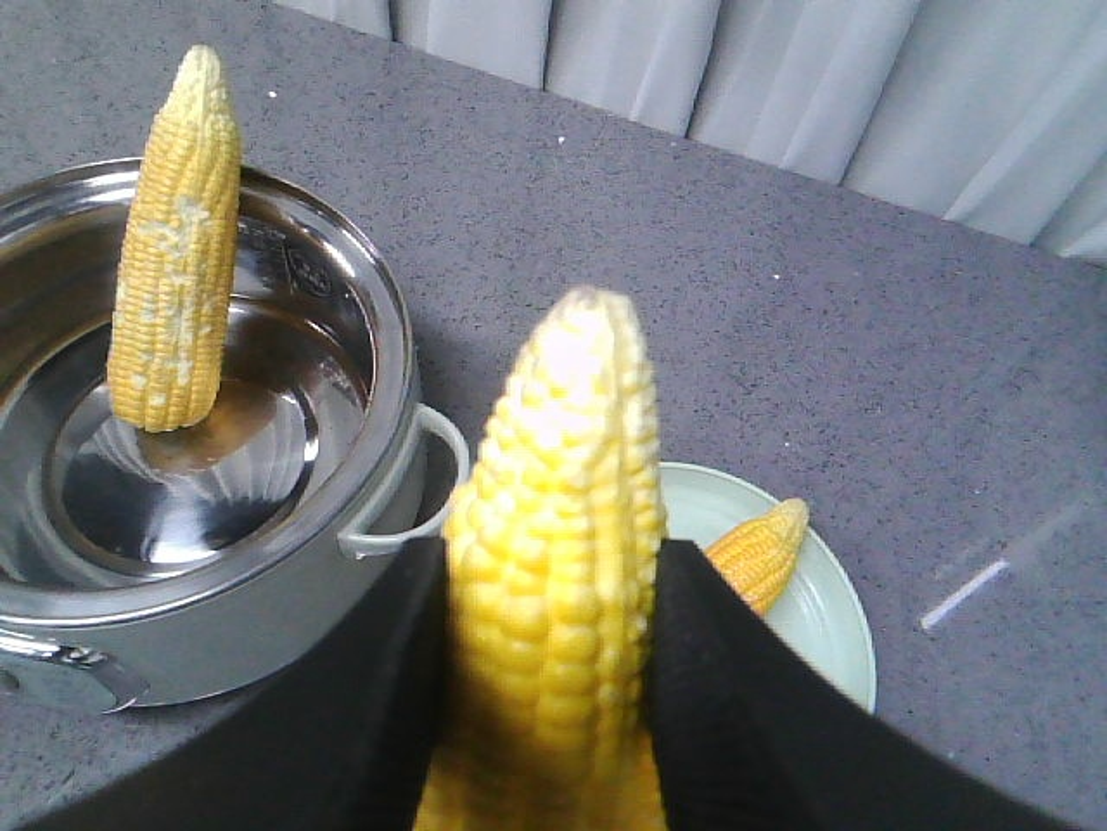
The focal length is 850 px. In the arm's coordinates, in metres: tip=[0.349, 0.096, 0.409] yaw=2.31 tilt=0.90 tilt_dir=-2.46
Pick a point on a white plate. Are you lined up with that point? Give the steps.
White plate: pixel (817, 615)
Going straight down, the gripper lands at: (551, 602)
Error right in the picture ~ 0.164 m
Error up in the picture ~ 0.090 m
Picture right, in the arm's axes = (cos(yaw), sin(yaw)) = (cos(2.31), sin(2.31)) = (-0.674, 0.739)
Picture up, in the arm's axes = (-sin(yaw), cos(yaw)) = (-0.739, -0.674)
Move = error right * picture right + error up * picture up = 0.164 * (-0.674, 0.739) + 0.090 * (-0.739, -0.674) = (-0.177, 0.061) m
Goal = tip + move = (0.349, 0.096) + (-0.177, 0.061) = (0.172, 0.157) m
Length of the move = sqrt((-0.177)**2 + 0.061**2) = 0.187 m
Lined up (within 0.02 m)? 0.187 >= 0.02, so no
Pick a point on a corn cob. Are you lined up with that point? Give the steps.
Corn cob: pixel (182, 220)
Going straight down, the gripper lands at: (551, 602)
Error right in the picture ~ -0.151 m
Error up in the picture ~ 0.227 m
Picture right, in the arm's axes = (cos(yaw), sin(yaw)) = (cos(2.31), sin(2.31)) = (-0.674, 0.739)
Picture up, in the arm's axes = (-sin(yaw), cos(yaw)) = (-0.739, -0.674)
Move = error right * picture right + error up * picture up = -0.151 * (-0.674, 0.739) + 0.227 * (-0.739, -0.674) = (-0.066, -0.265) m
Goal = tip + move = (0.349, 0.096) + (-0.066, -0.265) = (0.283, -0.169) m
Length of the move = sqrt((-0.066)**2 + (-0.265)**2) = 0.273 m
Lined up (within 0.02 m)? 0.273 >= 0.02, so no
